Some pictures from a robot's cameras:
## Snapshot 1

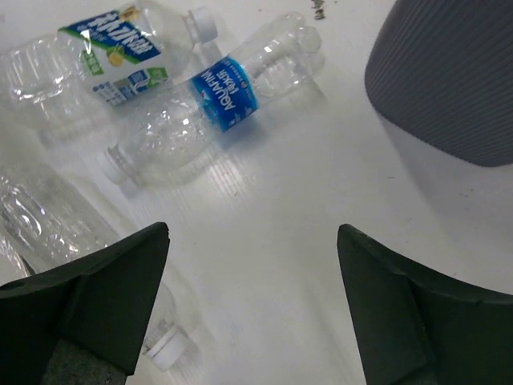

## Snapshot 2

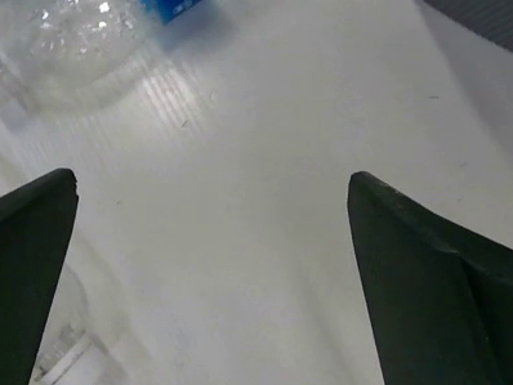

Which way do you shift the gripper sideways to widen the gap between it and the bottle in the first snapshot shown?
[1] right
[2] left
1
